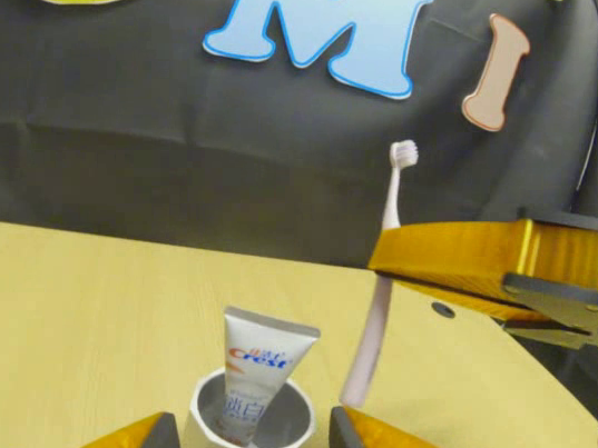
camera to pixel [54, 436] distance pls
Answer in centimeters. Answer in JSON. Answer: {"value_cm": 18.7}
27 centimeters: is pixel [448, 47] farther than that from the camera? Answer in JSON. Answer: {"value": true}
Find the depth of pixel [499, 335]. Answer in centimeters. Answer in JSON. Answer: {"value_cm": 64.7}
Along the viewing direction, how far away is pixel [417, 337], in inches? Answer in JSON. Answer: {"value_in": 21.6}
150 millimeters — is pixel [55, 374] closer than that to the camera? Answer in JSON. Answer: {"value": false}
